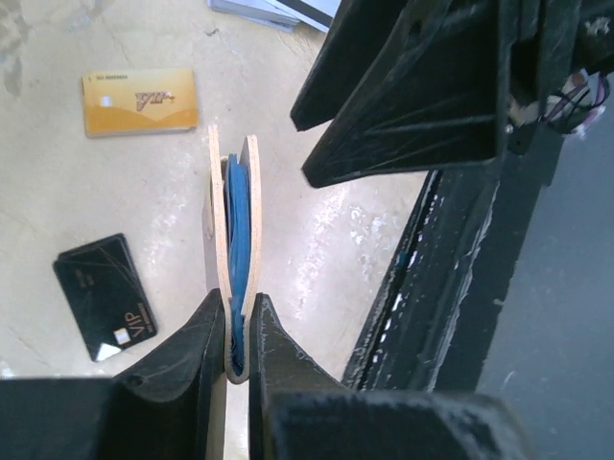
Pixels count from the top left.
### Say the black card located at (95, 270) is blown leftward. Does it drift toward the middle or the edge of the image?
the edge

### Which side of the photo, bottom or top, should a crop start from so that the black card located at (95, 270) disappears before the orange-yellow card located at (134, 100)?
bottom

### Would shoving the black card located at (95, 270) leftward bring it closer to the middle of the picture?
no

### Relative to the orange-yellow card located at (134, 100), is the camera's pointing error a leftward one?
no

